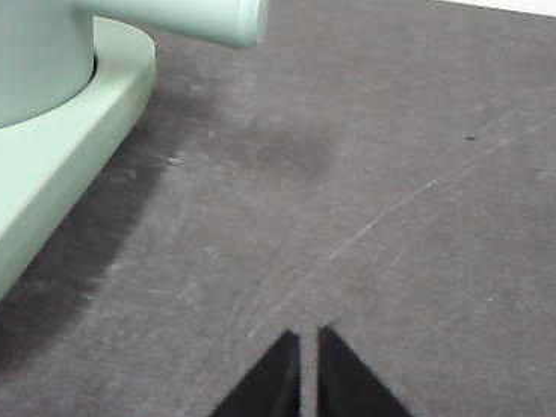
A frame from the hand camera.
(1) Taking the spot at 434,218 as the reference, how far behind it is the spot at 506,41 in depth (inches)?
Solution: 9.4
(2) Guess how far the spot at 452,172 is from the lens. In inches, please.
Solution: 16.1
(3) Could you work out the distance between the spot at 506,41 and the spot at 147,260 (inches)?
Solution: 16.9
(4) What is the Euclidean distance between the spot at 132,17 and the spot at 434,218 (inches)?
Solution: 7.3
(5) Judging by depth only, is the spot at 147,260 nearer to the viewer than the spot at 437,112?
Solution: Yes
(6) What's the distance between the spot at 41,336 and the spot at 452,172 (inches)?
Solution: 9.8
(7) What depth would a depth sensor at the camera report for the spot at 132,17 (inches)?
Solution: 11.5
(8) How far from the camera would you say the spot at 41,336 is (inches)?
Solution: 10.8
